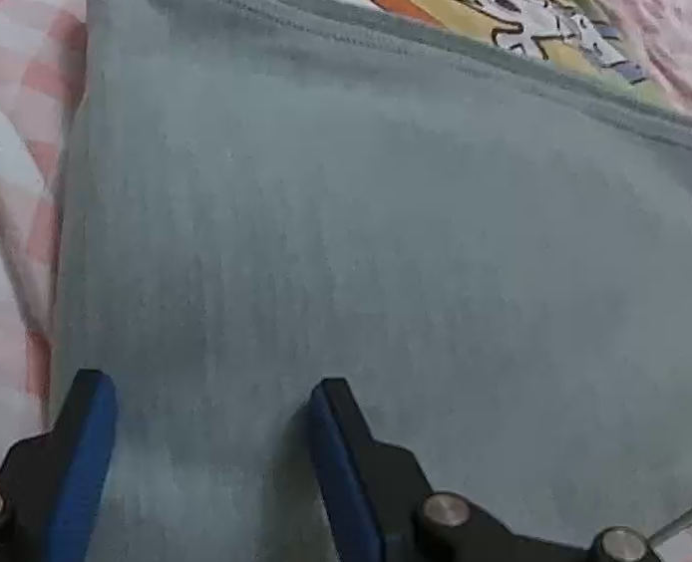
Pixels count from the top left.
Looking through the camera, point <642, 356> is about 175 millimetres away.
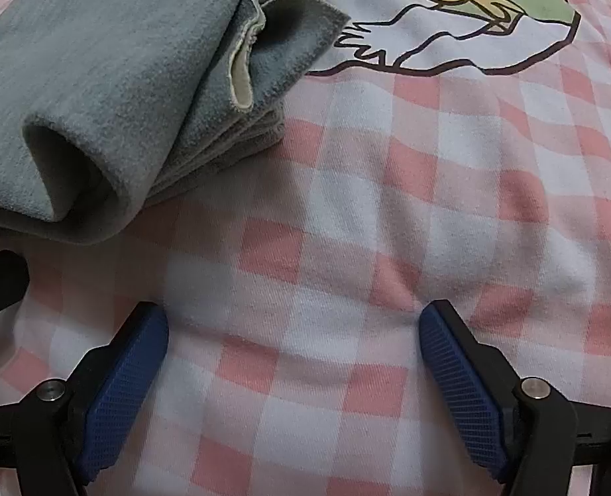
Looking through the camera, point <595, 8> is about 168 millimetres away.
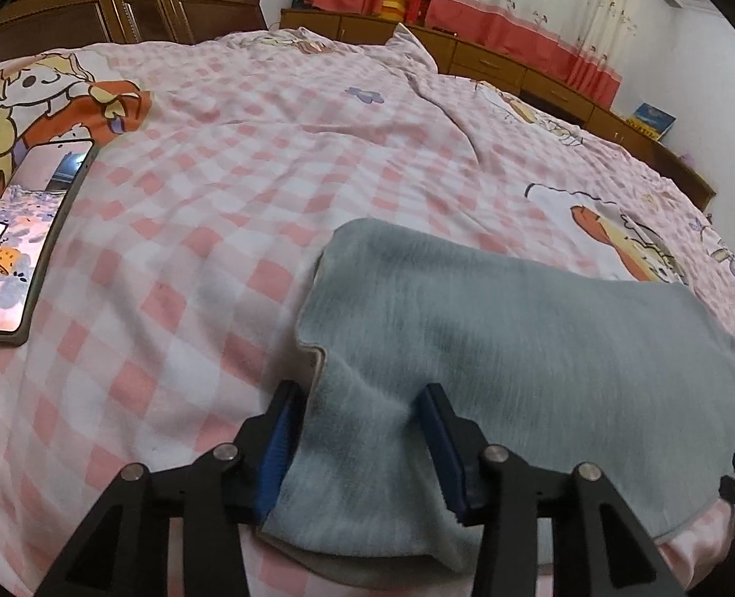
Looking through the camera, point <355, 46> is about 794 millimetres away.
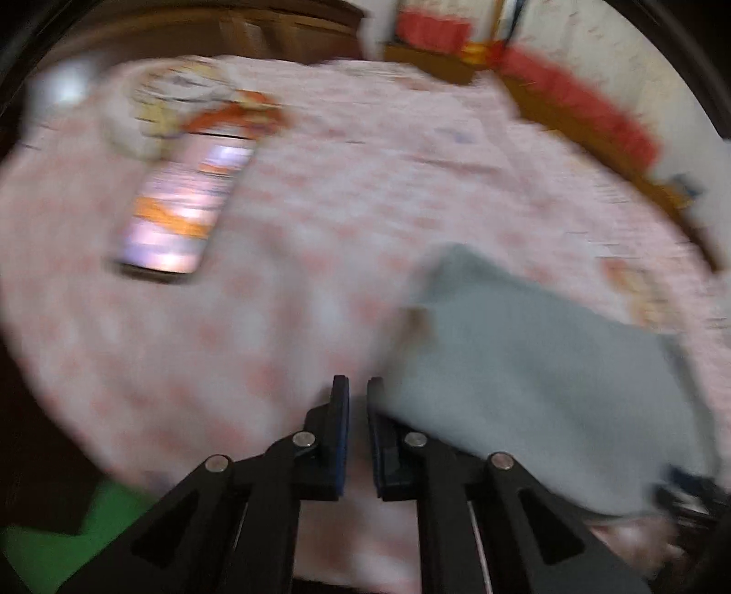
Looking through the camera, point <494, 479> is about 57 millimetres away.
